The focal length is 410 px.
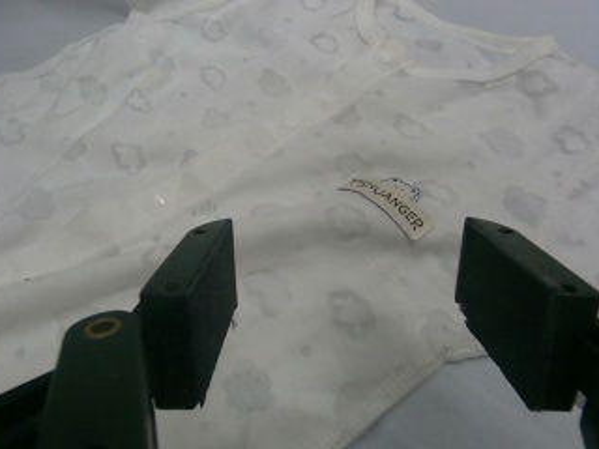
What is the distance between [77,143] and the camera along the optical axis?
0.193 metres

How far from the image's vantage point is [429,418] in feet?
0.406

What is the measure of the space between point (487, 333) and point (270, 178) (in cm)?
11.1

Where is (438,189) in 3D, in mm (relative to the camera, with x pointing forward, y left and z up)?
(165, -57, 14)

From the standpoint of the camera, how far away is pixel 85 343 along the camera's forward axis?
0.064 m

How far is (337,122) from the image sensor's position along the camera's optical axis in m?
0.186

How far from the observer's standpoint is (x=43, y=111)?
0.209 metres

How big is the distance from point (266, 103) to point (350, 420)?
5.69 inches

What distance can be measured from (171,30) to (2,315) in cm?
17.2

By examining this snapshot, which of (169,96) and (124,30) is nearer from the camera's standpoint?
(169,96)

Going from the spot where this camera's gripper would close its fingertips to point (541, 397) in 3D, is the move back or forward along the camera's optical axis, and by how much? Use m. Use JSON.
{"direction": "back", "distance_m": 0.044}

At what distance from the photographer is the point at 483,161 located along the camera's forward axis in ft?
0.566

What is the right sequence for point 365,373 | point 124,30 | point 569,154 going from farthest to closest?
point 124,30 → point 569,154 → point 365,373

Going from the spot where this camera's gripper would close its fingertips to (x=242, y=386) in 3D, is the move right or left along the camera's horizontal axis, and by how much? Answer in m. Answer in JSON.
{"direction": "left", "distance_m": 0.030}

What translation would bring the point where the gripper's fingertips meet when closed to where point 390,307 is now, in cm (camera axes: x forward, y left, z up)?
(3.0, -2.0, -2.3)

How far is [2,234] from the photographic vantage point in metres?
0.165

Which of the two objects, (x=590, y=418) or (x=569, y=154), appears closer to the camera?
(x=590, y=418)

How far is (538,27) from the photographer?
0.225 meters

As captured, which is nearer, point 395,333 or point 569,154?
point 395,333

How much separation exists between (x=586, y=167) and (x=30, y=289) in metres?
0.223

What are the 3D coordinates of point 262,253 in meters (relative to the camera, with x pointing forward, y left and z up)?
(0.153, 0.014, -0.011)

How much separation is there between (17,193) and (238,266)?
106mm

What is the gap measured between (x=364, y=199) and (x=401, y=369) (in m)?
0.064

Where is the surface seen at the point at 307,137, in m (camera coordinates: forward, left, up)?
(0.182, -0.004, 0.039)

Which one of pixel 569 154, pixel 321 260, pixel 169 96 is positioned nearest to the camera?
pixel 321 260

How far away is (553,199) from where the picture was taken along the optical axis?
16.0 cm

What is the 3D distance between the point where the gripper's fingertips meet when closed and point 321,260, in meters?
0.039
